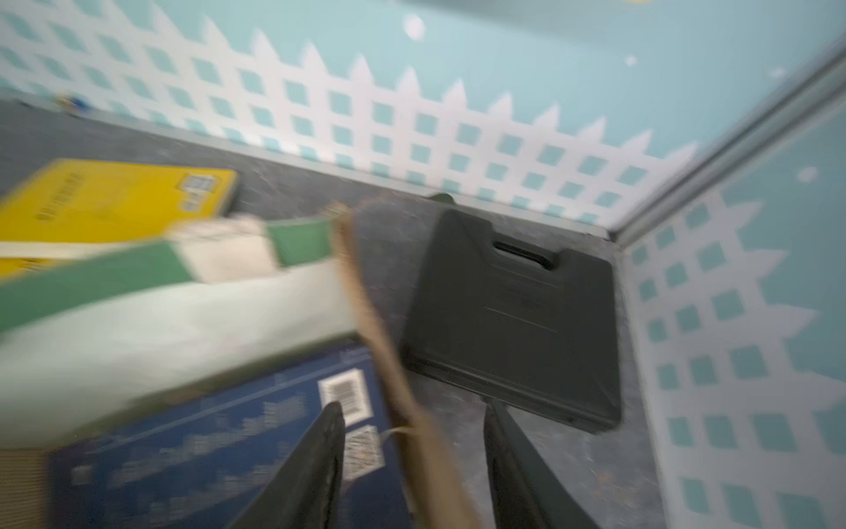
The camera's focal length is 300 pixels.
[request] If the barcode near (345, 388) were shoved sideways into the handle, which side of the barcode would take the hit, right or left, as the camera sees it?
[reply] Right.
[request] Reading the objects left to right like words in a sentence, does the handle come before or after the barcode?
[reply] After.
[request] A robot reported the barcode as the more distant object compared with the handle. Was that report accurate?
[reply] No.
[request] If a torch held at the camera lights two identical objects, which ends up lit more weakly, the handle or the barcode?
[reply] The handle.
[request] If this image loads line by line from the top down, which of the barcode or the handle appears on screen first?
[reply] The handle.
